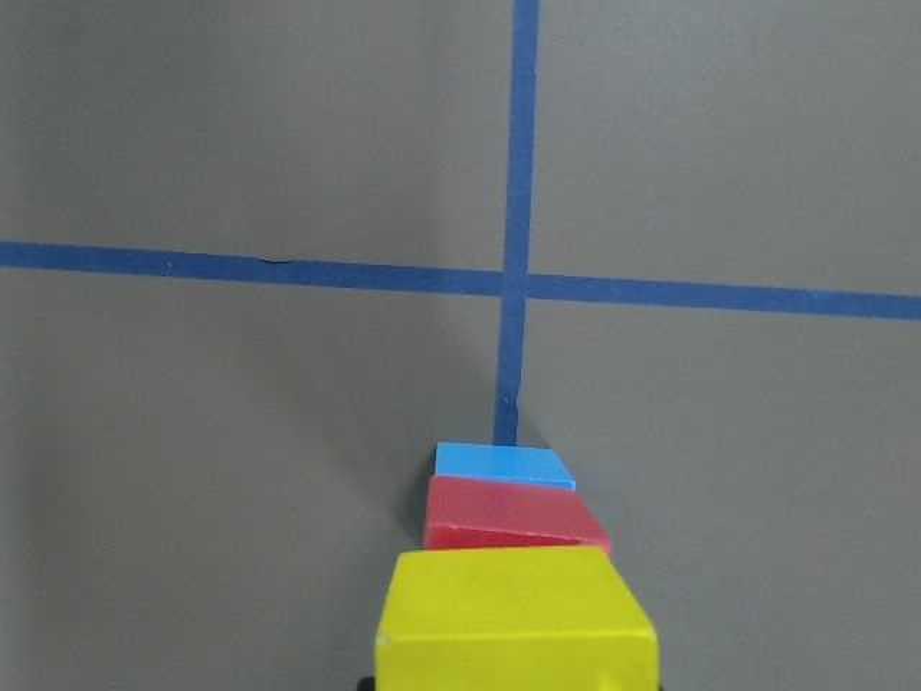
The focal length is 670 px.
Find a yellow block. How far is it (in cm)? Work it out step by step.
Pixel: (510, 618)
Endpoints: (382, 619), (648, 619)
Span in the image = 648 - 382 = 266 px
True span ≈ 5.3 cm
Distance from the camera = focal length × true span / span in the image = 670 × 5.3 / 266 = 13.3 cm
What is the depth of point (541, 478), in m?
0.229
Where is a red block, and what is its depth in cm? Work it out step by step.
Pixel: (471, 511)
Endpoints: (427, 512), (592, 517)
Span in the image = √((592 - 427)² + (517 - 512)²) = 165 px
True span ≈ 4.9 cm
Distance from the camera = focal length × true span / span in the image = 670 × 4.9 / 165 = 19.9 cm
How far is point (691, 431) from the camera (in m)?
0.277
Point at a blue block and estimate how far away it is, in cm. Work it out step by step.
Pixel: (481, 461)
Endpoints: (437, 456), (567, 470)
Span in the image = √((567 - 437)² + (470 - 456)²) = 131 px
True span ≈ 4.9 cm
Distance from the camera = focal length × true span / span in the image = 670 × 4.9 / 131 = 25.1 cm
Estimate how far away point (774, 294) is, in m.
0.274
